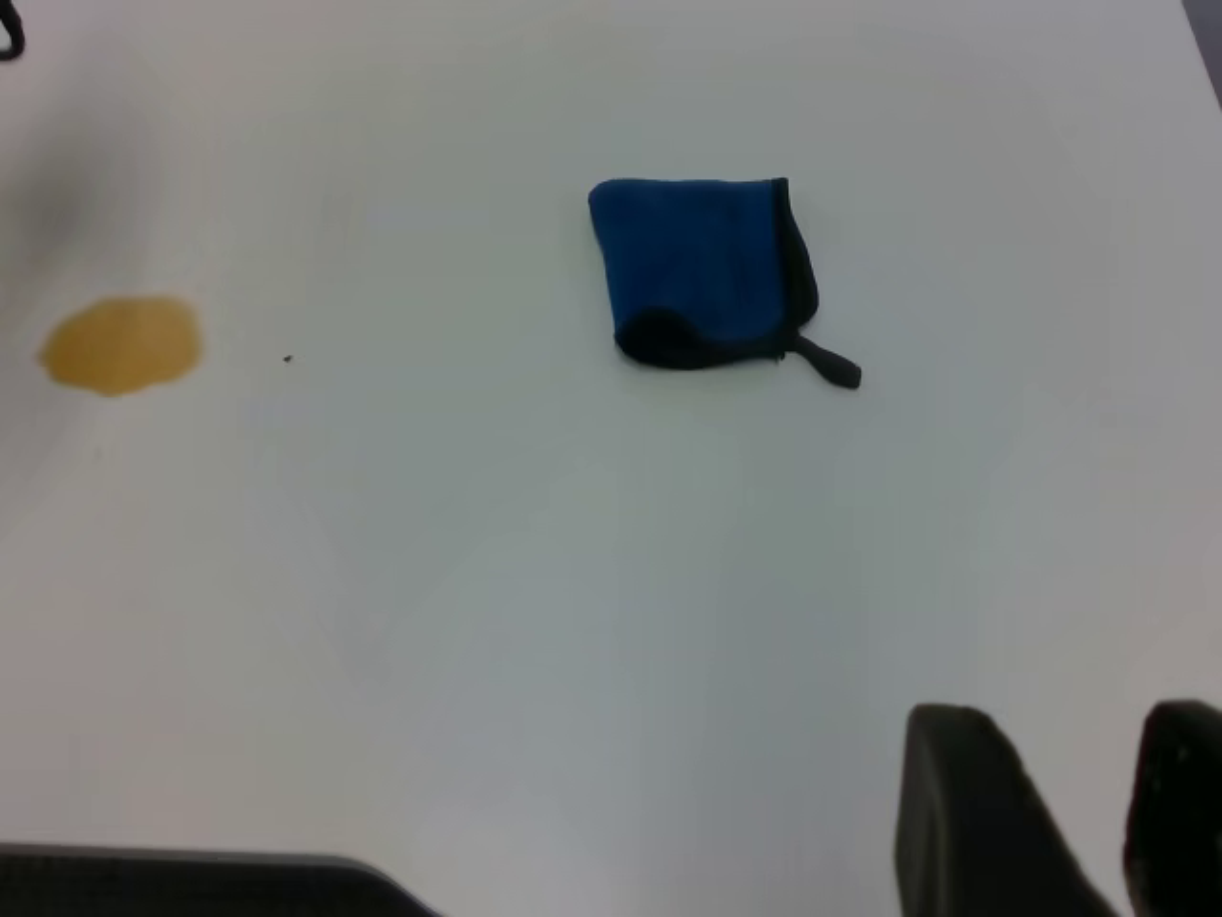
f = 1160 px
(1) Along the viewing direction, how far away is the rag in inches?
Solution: ~24.0 inches.
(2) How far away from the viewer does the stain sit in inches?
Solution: ~23.5 inches.
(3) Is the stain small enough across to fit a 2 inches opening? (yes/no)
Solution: No.
